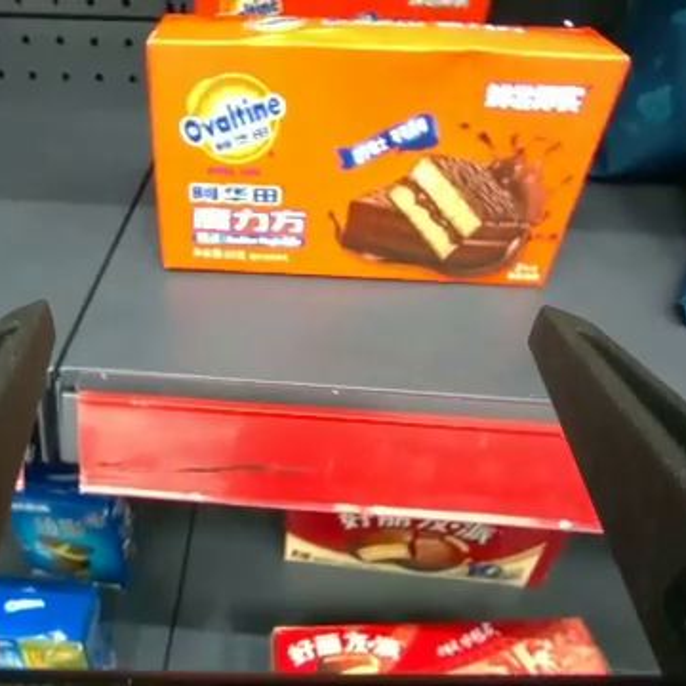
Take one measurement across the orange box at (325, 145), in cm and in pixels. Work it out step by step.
True size ≈ 18.3 cm
Endpoints: (153, 138), (588, 158)
Apparent size = √((588 − 153)² + (158 − 138)²) = 435 px
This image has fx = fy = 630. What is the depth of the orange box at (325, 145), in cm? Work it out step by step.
Depth = focal length × true size ÷ apparent size = 630 × 18.3 ÷ 435 = 26.5 cm
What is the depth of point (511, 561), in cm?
61.5
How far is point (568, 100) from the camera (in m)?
0.245
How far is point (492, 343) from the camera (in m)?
0.265
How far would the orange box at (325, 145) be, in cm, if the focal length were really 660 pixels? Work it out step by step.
Depth = focal length × true size ÷ apparent size = 660 × 18.3 ÷ 435 = 27.8 cm
